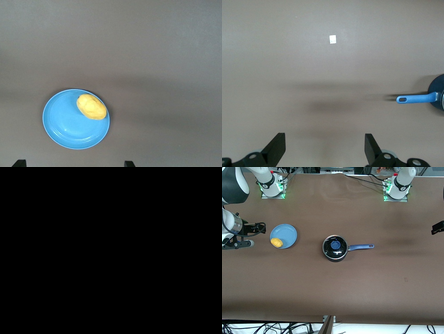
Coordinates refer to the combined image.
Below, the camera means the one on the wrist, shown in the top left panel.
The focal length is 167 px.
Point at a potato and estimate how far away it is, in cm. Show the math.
Location: (91, 107)
Edge pixels: (79, 95), (102, 119)
Size in the image = sqrt((102 - 79)^2 + (119 - 95)^2) = 33 px
Real size: about 8.9 cm
Distance = focal length * real size / size in the image = 167 * 8.9 / 33 = 45.0 cm
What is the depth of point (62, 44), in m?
0.433
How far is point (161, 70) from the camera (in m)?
0.447
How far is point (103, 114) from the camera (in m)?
0.447
